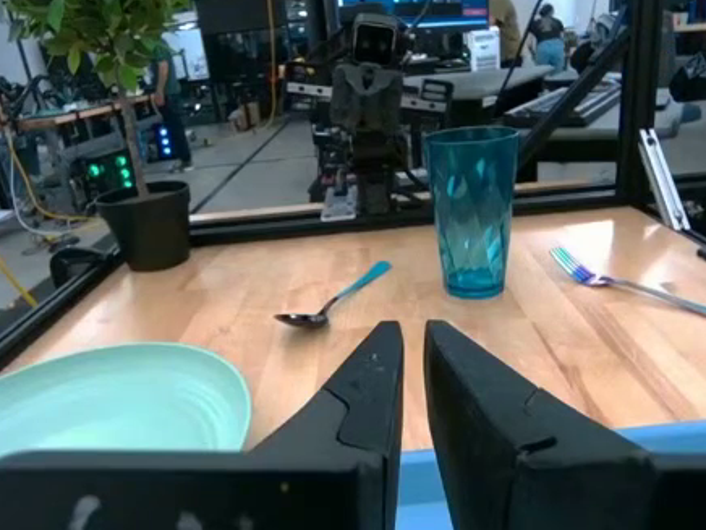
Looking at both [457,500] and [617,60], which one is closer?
[457,500]

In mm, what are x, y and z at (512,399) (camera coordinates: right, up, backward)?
(21, -18, -70)

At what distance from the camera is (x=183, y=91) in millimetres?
5377

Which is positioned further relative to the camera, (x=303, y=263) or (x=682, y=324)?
(x=303, y=263)

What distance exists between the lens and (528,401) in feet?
0.228

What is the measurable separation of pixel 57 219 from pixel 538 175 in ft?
13.958

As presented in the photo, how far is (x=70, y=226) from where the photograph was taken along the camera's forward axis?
422.4 centimetres

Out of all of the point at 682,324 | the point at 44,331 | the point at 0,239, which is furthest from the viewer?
the point at 0,239

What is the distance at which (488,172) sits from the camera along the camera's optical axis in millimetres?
466

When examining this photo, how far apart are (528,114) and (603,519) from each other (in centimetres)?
106.5

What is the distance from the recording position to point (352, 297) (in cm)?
55.9

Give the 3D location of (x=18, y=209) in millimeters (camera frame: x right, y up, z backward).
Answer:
(-2659, 438, -4171)

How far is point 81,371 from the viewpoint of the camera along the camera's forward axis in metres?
0.430

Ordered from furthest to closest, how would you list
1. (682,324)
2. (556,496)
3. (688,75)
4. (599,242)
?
(688,75) > (599,242) > (682,324) > (556,496)

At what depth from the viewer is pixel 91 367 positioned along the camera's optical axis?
43.4cm

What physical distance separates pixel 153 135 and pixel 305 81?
5028 millimetres

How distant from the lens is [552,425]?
6.3 cm

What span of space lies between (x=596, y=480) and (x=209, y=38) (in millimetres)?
5803

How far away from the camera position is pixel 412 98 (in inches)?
22.40

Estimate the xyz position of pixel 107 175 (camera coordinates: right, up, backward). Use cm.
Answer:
(-228.4, 83.0, -488.7)

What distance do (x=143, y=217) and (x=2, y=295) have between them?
2.812 metres

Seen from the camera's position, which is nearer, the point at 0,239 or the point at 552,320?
the point at 552,320

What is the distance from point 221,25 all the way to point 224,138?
3.620ft
